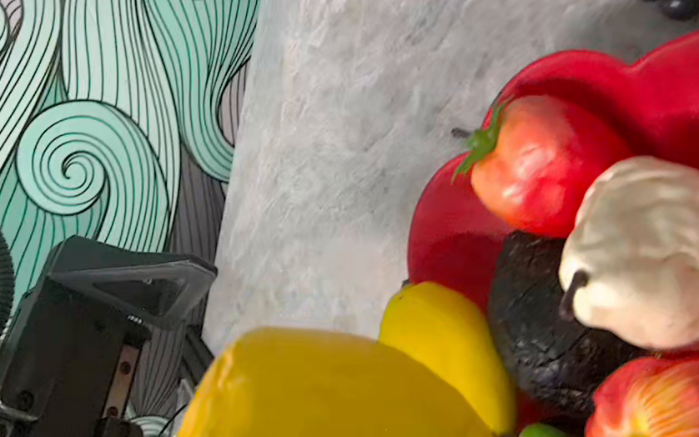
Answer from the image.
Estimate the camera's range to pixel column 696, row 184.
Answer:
7.9 inches
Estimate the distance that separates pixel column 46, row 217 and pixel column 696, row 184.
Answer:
27.4 inches
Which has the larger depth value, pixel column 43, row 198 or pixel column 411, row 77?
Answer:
Pixel column 43, row 198
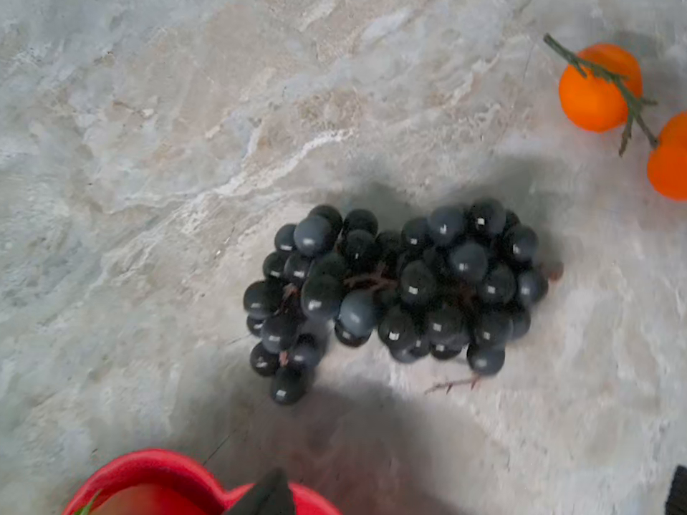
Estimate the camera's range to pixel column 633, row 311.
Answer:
8.5 inches
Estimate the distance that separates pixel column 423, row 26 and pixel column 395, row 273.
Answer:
6.0 inches
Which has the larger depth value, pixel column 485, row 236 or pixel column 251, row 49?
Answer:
Pixel column 251, row 49
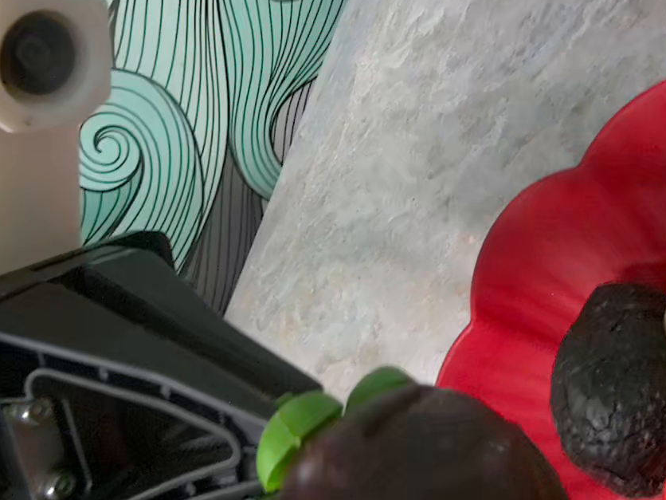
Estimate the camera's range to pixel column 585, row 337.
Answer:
8.2 inches
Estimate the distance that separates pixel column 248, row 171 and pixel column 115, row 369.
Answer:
24.2 inches
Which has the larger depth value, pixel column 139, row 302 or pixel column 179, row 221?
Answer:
Pixel column 179, row 221
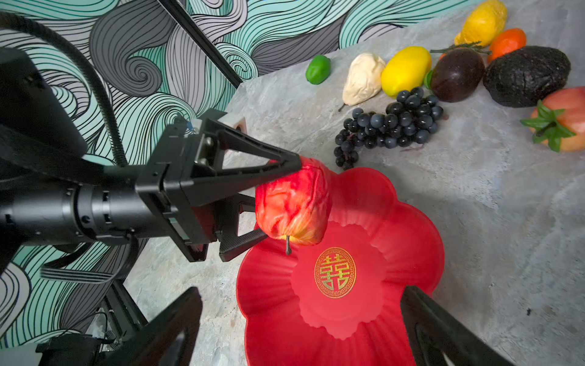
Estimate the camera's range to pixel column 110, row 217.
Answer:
6.0 inches
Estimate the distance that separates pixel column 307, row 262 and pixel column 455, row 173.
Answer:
8.9 inches
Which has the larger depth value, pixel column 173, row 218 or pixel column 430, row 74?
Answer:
Pixel column 430, row 74
